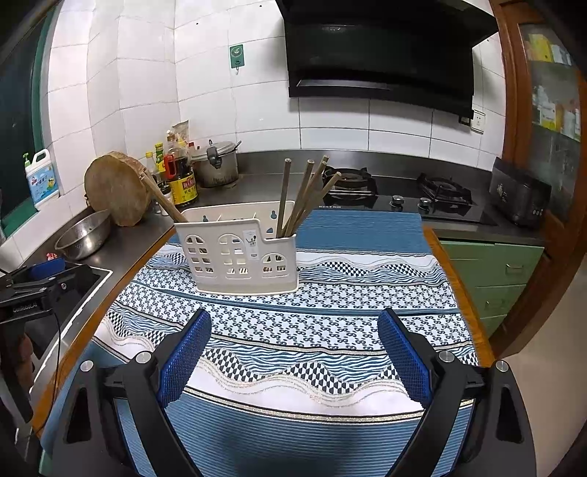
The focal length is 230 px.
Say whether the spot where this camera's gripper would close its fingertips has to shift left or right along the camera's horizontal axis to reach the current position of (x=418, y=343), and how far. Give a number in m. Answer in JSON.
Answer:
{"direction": "right", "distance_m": 0.049}

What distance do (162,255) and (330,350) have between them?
1.489ft

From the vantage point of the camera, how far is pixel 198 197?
88.2 centimetres

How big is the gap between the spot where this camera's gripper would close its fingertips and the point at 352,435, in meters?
0.197

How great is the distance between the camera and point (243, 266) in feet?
1.154

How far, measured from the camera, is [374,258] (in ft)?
1.476

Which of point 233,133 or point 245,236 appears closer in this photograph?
point 245,236

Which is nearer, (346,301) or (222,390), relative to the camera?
(222,390)

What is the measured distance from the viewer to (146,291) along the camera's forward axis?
0.392m

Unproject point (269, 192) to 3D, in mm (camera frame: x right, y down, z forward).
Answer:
(-93, -229, 873)

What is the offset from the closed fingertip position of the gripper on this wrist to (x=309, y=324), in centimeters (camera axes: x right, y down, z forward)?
(2.5, 7.7, 20.1)

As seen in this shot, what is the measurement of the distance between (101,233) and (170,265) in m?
0.424

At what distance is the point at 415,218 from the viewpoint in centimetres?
53.0

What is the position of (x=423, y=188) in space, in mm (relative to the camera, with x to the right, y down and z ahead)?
(552, -260, 818)

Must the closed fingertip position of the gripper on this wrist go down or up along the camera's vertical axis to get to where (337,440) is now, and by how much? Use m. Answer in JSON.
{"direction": "down", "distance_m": 0.179}

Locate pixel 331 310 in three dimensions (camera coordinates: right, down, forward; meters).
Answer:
(0.060, 0.094, 0.342)

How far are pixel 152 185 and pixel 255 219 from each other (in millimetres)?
163

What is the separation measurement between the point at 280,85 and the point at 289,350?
3.496ft

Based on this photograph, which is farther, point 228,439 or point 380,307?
point 380,307

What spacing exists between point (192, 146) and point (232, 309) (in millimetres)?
977

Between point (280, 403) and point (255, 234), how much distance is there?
23.1cm

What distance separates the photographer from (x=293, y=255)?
1.149ft

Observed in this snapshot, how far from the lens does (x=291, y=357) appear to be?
0.286m

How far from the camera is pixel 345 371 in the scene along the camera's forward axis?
0.261 metres

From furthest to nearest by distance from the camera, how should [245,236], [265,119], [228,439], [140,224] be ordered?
[265,119] → [140,224] → [245,236] → [228,439]

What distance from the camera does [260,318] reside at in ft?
1.137

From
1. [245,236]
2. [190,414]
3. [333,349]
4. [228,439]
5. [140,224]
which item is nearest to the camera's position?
[228,439]
